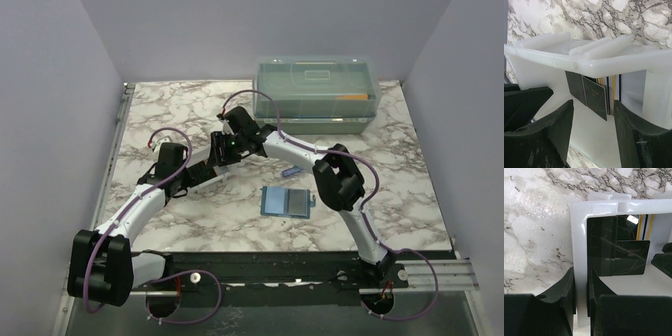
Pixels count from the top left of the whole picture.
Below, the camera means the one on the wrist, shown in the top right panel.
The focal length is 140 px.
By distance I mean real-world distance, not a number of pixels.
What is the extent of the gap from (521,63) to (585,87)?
8.9 cm

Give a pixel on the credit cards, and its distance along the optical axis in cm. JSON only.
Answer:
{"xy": [590, 92], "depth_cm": 19.4}

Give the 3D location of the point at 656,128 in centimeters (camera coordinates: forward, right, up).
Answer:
(6.8, 3.5, -2.3)

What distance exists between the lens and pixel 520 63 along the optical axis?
0.177 meters

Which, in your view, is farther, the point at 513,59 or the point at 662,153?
the point at 513,59

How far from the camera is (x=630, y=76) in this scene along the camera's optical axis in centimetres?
16.2

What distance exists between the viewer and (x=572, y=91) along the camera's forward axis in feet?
0.779

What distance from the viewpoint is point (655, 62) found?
89 millimetres

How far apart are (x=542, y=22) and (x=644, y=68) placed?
249 millimetres

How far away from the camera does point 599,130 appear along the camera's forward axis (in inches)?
6.93

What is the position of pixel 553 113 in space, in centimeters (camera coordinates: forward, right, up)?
(10.5, -2.6, -2.2)

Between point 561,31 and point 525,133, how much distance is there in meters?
0.211

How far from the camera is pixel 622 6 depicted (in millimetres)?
160

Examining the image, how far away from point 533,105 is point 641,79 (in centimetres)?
14.6

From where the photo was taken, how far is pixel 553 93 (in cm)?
22.3

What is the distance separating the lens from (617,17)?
0.548 feet

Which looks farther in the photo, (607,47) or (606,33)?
(606,33)

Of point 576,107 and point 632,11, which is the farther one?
point 576,107
